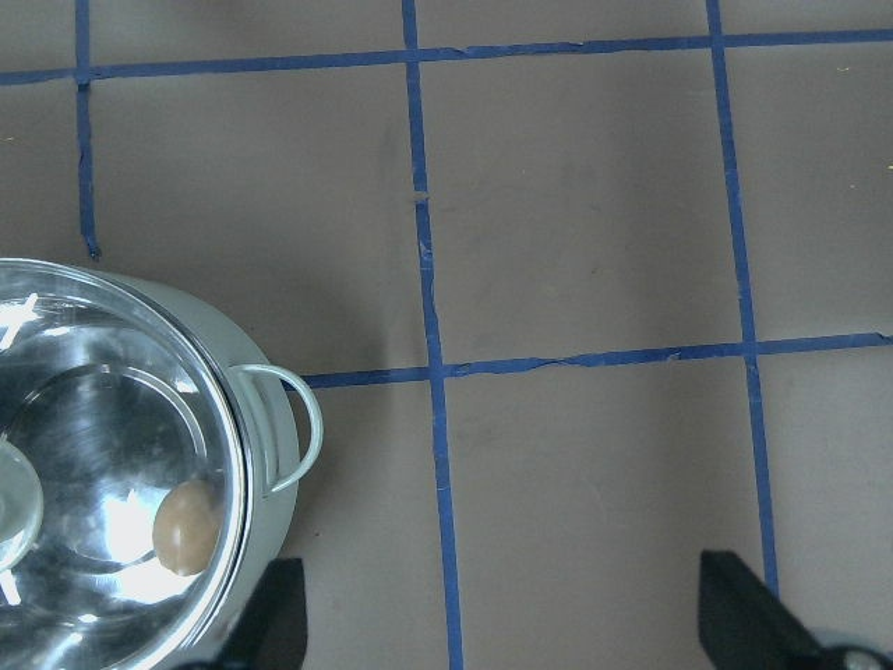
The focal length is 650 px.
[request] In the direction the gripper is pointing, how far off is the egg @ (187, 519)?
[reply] About 219 mm.
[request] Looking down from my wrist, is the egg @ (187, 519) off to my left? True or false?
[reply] true
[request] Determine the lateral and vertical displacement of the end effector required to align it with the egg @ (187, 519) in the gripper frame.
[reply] 169 mm to the left and 77 mm down.
